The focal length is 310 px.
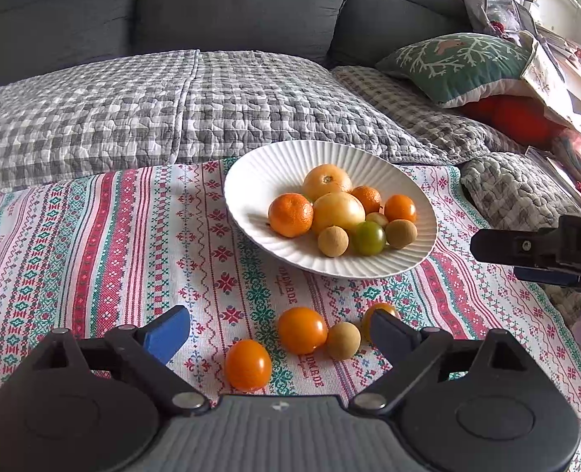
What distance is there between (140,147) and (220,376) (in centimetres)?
27.8

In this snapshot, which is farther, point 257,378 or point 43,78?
point 43,78

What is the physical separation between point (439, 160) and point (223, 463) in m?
0.46

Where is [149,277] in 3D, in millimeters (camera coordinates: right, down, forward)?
(-116, 34, 234)

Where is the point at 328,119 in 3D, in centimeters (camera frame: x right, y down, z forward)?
(5.3, -16.1, 40.2)

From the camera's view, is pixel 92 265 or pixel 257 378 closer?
pixel 257 378

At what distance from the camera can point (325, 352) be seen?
0.21 meters

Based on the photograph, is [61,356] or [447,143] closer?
[61,356]

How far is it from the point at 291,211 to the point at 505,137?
53.2 centimetres

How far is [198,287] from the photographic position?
0.778 ft

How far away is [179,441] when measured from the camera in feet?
0.15

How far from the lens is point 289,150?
352 millimetres

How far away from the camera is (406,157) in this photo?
398mm

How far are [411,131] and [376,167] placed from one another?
20.5 cm

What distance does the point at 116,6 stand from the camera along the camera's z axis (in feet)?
1.87

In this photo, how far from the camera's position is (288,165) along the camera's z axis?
0.34 meters

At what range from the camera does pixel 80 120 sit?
1.023ft
